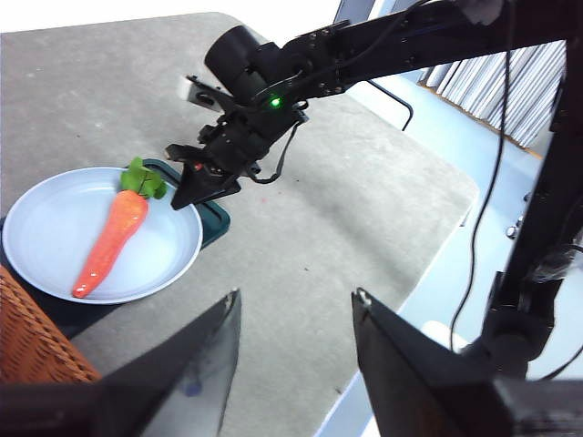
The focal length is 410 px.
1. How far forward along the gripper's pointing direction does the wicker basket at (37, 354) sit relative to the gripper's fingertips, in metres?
Approximately 0.172 m
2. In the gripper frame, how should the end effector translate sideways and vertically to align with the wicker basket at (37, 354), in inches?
Left: 8.4 in, down: 5.9 in
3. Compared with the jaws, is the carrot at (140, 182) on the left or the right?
Left
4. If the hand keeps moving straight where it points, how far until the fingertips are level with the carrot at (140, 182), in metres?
Approximately 0.391 m
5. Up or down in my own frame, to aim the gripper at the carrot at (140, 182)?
Down
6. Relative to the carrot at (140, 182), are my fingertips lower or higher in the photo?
Lower
